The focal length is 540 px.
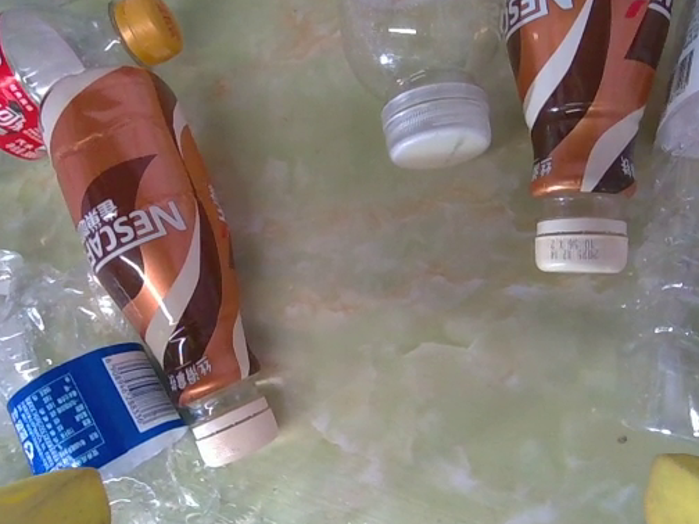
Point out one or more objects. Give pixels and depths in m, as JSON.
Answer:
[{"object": "brown coffee bottle", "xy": [160, 248], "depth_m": 0.206}, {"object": "blue-labelled bottle", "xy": [90, 408], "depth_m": 0.201}]

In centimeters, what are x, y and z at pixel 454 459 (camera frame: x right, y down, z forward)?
(4.2, 8.0, 21.4)

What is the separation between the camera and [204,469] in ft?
0.781

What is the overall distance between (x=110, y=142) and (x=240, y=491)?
155 mm

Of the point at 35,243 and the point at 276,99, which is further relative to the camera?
the point at 35,243

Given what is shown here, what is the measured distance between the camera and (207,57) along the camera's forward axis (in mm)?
280

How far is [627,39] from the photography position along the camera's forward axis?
177 millimetres

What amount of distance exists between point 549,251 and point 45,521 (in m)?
0.171

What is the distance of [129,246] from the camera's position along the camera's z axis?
205mm

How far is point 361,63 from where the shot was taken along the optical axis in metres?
0.213

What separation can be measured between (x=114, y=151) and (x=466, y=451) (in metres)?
0.181

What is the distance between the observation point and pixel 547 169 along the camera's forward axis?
0.192 m

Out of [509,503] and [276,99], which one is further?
[276,99]

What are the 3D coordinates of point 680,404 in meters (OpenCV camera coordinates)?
(0.125, 0.054, 0.197)

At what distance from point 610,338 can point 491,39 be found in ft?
0.406

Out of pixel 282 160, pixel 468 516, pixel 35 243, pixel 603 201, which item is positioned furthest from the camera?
pixel 35 243

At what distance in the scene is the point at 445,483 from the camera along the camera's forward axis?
213 mm

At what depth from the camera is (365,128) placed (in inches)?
9.84
